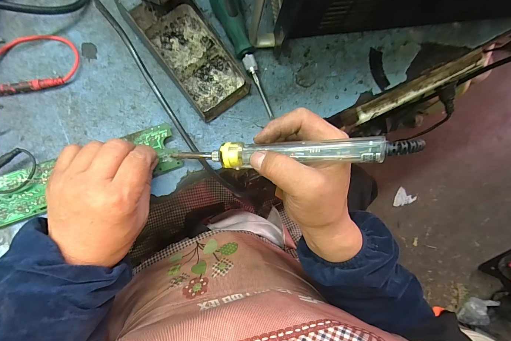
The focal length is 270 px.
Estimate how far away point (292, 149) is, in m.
0.241
